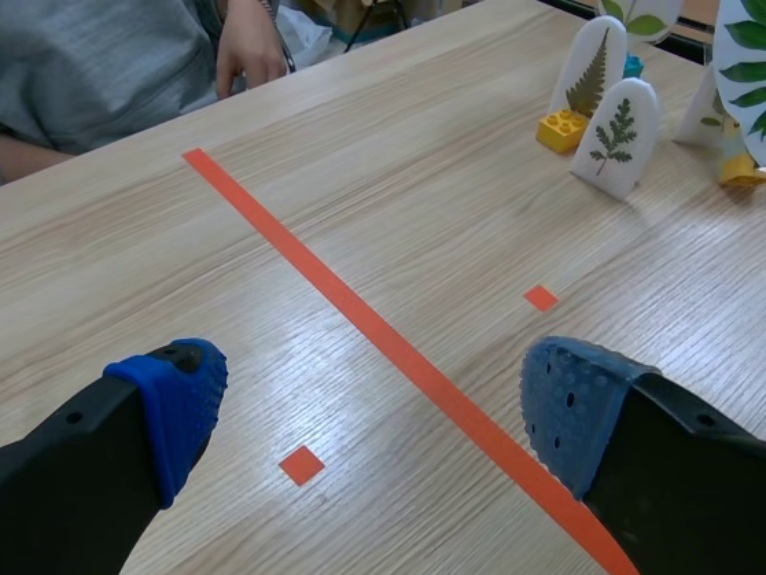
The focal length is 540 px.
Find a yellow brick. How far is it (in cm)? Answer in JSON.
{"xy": [560, 131], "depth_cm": 50.0}
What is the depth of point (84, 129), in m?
0.672
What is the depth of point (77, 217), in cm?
46.5
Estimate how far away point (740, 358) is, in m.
0.364
